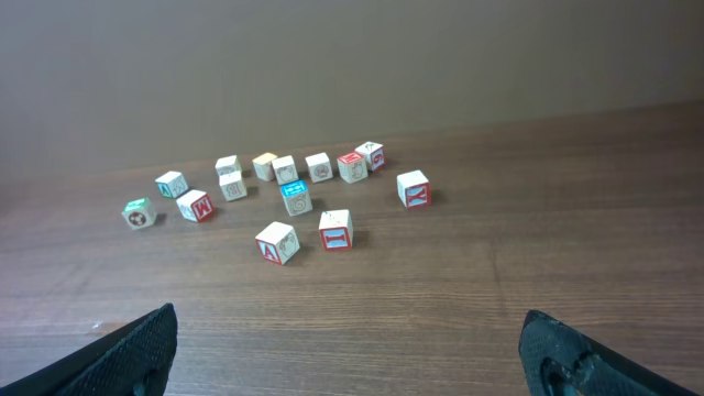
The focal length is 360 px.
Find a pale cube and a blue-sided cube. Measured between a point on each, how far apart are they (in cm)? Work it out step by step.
Pale cube: pixel (277, 240), depth ~ 35.7 cm
Blue-sided cube: pixel (294, 190), depth ~ 43.4 cm
Gap across the image ~ 5.1 cm
Depth gap = 43.4 - 35.7 = 7.7 cm
Total distance = sqrt(gap across the image**2 + depth gap**2) = sqrt(5.1**2 + 7.7**2) = 9.2 cm
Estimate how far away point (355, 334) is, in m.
0.282
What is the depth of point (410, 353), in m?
0.261
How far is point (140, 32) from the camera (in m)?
0.546
